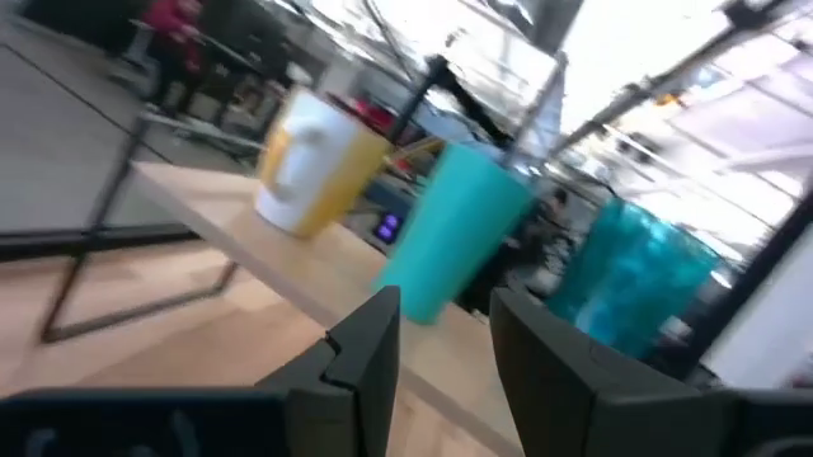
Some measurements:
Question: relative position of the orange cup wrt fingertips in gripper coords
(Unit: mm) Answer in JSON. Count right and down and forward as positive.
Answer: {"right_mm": -83, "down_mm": -2, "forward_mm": 206}

